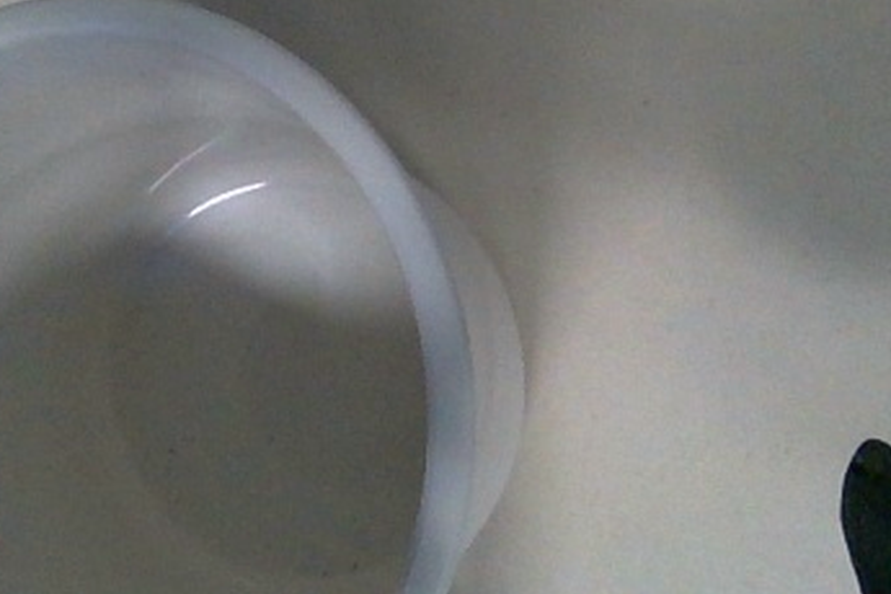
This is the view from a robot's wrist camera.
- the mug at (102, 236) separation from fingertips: 105 mm
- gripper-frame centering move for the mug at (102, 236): 51 mm left, then 25 mm down
